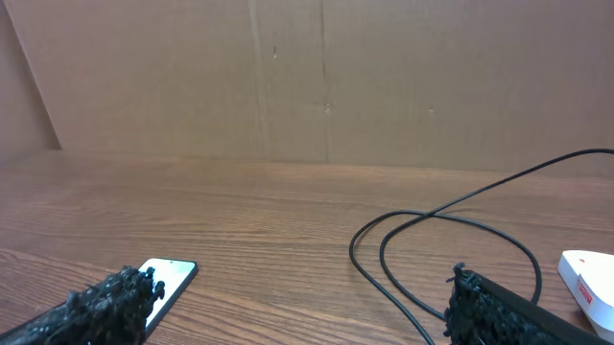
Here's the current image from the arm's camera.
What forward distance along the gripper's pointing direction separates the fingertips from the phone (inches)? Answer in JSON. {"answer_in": 8.7}
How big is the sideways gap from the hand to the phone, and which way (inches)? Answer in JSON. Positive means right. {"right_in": -6.2}
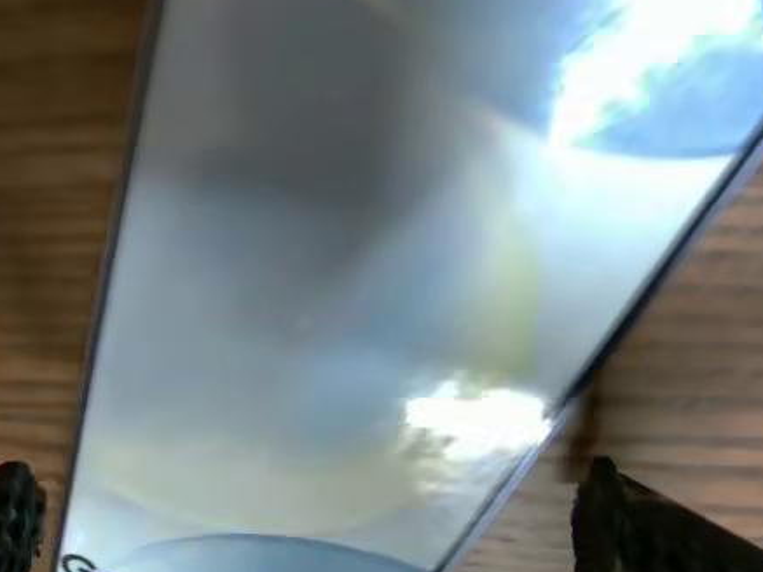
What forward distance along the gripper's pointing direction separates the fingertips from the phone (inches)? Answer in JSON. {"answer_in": 0.5}
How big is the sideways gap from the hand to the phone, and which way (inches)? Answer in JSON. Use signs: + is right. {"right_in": 0.7}
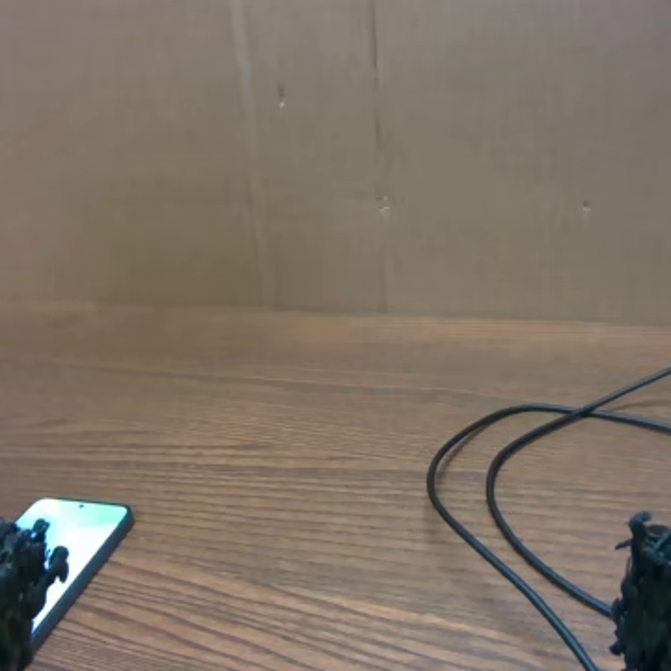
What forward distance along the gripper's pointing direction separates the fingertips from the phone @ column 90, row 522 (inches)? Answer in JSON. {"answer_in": 8.7}
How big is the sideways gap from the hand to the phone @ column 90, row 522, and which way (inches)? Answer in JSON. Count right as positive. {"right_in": -6.2}
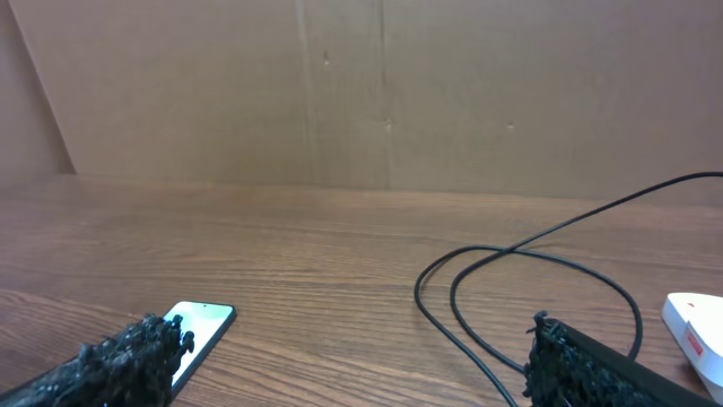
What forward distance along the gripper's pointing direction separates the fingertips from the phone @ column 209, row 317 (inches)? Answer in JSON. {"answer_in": 8.7}
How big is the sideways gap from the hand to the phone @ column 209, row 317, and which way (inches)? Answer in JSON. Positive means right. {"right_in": -6.1}
